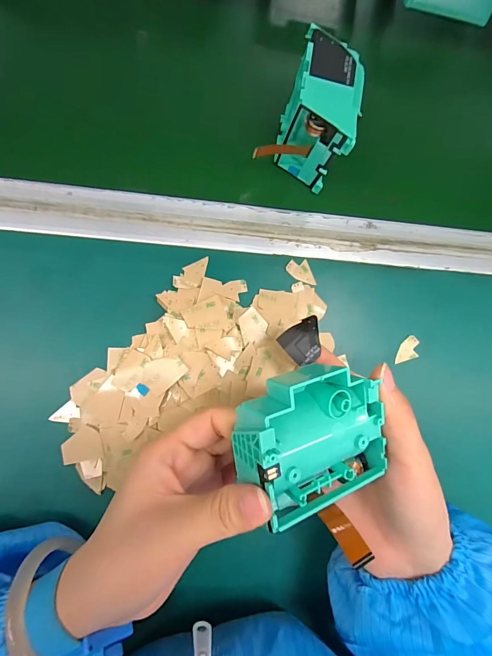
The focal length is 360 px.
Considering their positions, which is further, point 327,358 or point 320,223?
point 320,223

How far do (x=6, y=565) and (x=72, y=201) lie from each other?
0.236 m

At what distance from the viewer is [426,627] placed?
19.4cm

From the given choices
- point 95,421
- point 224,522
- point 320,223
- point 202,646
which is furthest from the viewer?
point 320,223

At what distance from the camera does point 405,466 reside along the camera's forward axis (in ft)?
0.614

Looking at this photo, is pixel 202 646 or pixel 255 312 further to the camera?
pixel 255 312

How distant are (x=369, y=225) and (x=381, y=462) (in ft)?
0.625

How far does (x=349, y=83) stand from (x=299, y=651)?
342mm

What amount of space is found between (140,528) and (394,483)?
13.1 cm

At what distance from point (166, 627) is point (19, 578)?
0.371 feet

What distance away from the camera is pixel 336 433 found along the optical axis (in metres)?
0.177

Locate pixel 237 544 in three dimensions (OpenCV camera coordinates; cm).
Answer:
(-0.6, 16.7, 27.6)

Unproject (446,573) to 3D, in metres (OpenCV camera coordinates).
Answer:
(0.109, 0.134, 0.195)

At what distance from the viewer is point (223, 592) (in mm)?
262

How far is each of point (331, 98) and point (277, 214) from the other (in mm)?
86

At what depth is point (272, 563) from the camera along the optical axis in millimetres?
273

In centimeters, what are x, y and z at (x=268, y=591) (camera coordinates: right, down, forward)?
(1.7, 19.6, 26.6)

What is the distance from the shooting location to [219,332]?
0.259 meters

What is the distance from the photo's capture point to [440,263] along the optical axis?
0.301 m

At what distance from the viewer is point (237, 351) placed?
260 millimetres

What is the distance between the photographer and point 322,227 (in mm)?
290

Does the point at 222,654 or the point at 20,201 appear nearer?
the point at 222,654

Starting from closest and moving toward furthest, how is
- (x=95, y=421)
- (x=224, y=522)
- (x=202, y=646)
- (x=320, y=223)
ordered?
(x=224, y=522) → (x=202, y=646) → (x=95, y=421) → (x=320, y=223)
